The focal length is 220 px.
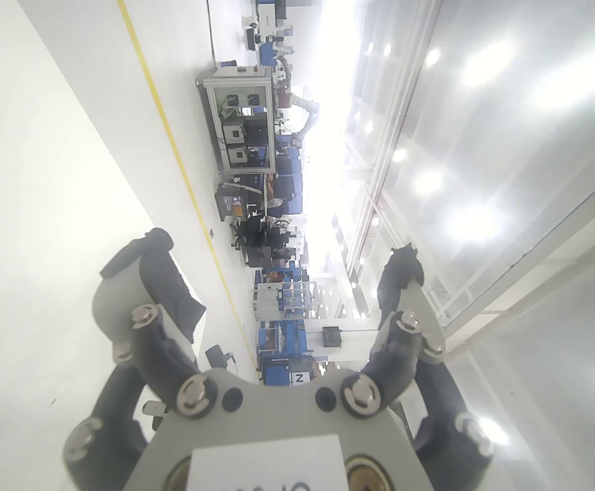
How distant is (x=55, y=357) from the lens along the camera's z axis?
0.298 m

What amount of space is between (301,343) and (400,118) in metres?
5.850

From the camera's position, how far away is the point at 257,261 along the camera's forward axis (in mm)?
4885

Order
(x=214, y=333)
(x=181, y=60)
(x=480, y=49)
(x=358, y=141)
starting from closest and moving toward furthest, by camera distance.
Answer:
(x=181, y=60) → (x=214, y=333) → (x=480, y=49) → (x=358, y=141)

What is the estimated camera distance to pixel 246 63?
4858mm

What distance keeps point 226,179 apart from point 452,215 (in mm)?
4220

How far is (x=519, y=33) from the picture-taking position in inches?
114.70

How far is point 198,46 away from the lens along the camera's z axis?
2.565 m

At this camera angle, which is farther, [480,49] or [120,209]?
[480,49]

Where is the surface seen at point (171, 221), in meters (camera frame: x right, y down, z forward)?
(-1.164, -0.219, 1.935)

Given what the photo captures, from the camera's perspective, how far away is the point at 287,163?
137.66 inches

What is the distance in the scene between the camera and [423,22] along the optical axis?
4.046 m

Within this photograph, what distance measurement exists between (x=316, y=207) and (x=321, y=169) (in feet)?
3.464

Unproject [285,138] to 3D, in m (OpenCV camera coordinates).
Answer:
(-0.234, -1.935, 3.908)

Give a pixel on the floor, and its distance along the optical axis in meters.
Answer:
[59,135], 0.310 meters

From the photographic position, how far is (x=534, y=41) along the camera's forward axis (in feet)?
9.117

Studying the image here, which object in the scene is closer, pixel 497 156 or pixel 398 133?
pixel 497 156

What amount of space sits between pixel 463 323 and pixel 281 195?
15.064ft
